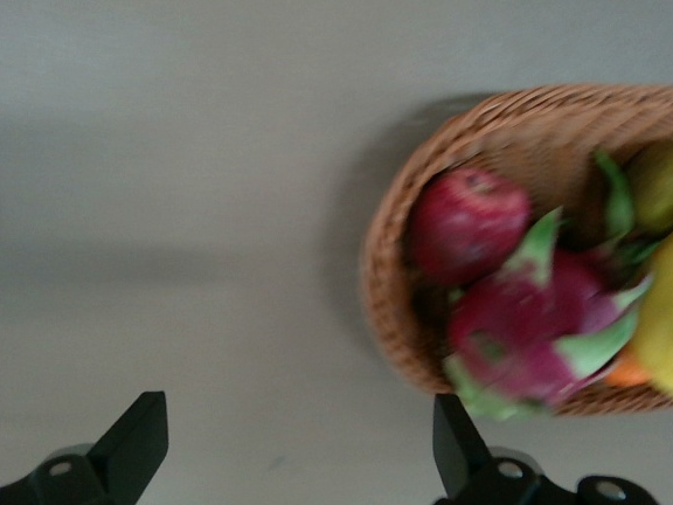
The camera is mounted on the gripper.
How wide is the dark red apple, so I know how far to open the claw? approx. 0.069 m
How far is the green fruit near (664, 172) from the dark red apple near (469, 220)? approx. 0.151 m
